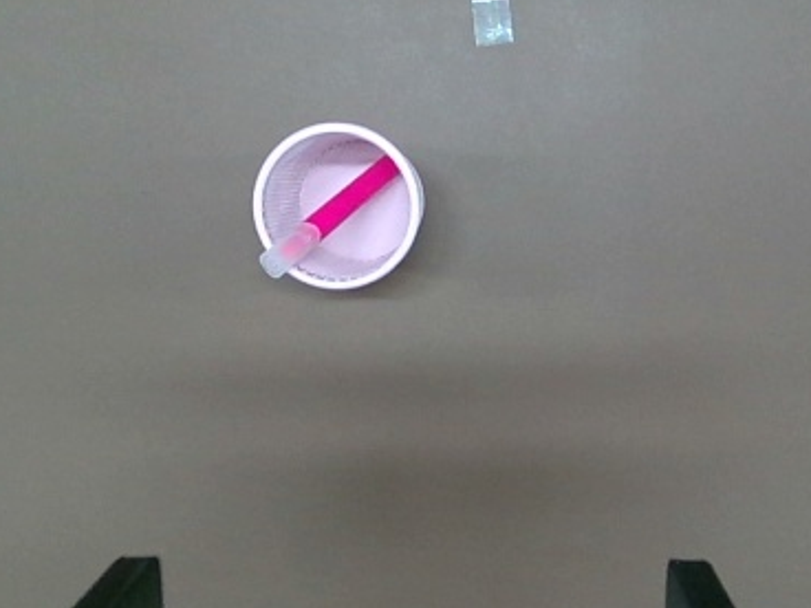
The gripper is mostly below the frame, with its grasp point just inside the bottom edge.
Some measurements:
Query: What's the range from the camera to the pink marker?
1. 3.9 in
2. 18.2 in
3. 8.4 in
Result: 2. 18.2 in
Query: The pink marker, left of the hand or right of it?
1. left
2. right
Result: 1. left
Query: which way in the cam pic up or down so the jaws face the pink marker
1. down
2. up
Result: 2. up
